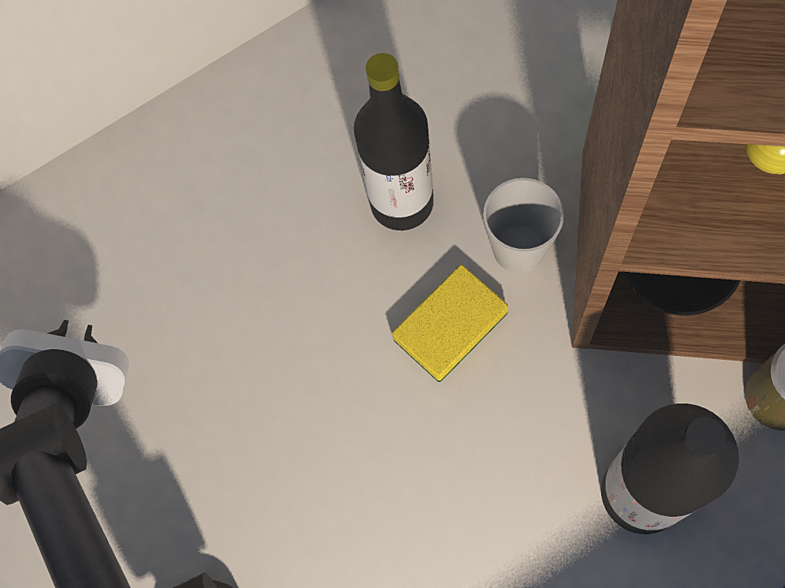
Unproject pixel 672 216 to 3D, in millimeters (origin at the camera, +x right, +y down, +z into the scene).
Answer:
(248, -69, 913)

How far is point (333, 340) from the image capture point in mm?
1179

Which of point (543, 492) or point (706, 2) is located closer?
point (706, 2)

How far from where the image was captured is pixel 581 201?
1188 millimetres

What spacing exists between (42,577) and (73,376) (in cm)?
27.1

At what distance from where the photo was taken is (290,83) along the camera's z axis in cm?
129.2

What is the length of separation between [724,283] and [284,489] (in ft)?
1.739

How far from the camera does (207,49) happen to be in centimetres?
128.2

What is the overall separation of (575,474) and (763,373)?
0.729 feet

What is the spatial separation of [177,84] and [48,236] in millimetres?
249

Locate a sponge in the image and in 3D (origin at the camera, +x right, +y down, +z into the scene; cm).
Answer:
(450, 322), at (6.4, 3.2, 114.9)

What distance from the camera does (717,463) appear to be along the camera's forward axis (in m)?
0.836

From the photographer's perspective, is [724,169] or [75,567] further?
[724,169]

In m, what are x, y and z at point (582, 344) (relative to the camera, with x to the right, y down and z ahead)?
(0.209, 0.055, 1.140)

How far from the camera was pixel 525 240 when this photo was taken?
119.8 cm

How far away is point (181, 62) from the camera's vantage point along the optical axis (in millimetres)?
1273

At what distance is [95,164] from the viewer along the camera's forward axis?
127.4cm

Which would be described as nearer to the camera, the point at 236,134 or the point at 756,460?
the point at 756,460
